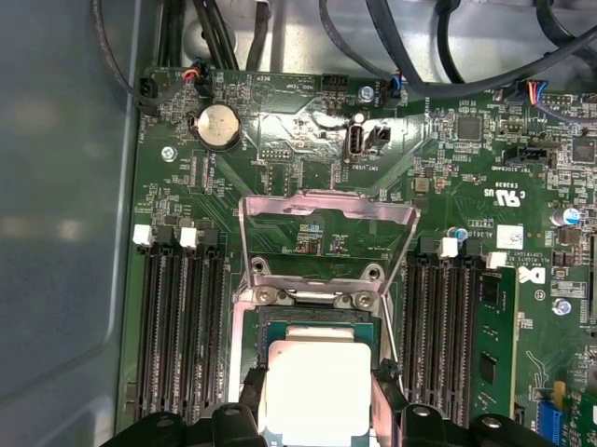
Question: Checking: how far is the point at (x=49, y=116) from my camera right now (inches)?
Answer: It's about 4.6 inches away.

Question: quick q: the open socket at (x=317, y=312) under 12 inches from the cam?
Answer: Yes

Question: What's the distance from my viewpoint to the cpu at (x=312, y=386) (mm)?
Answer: Approximately 150 millimeters.

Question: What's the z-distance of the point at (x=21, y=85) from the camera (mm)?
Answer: It's about 104 millimeters away.

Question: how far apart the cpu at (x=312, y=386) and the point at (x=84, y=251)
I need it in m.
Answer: Somewhere around 0.106 meters.

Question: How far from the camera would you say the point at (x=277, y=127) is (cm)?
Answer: Roughly 18.2 centimeters from the viewpoint.

